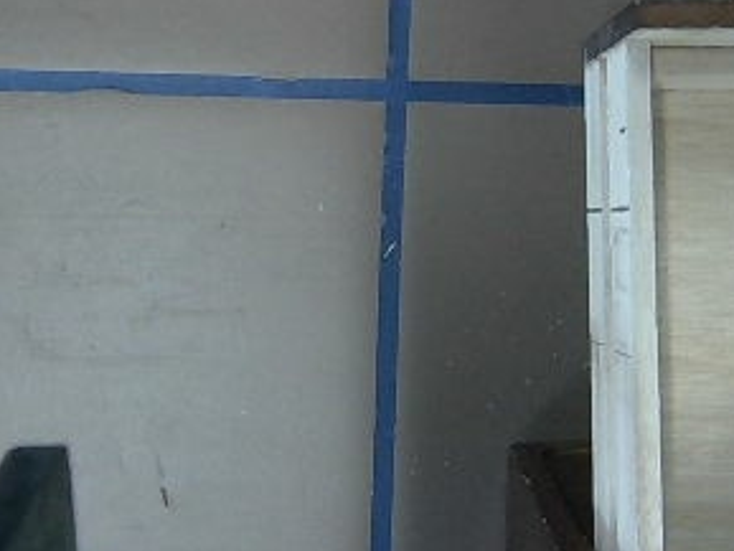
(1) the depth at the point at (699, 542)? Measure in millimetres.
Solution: 443 millimetres.
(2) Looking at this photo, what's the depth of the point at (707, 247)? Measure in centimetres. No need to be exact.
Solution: 44 centimetres.
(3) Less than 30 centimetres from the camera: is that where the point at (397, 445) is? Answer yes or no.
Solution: No.
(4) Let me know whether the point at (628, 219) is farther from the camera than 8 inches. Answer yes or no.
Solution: Yes.
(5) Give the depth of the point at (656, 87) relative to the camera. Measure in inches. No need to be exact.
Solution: 17 inches.
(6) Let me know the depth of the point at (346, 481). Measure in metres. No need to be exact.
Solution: 0.57 metres.
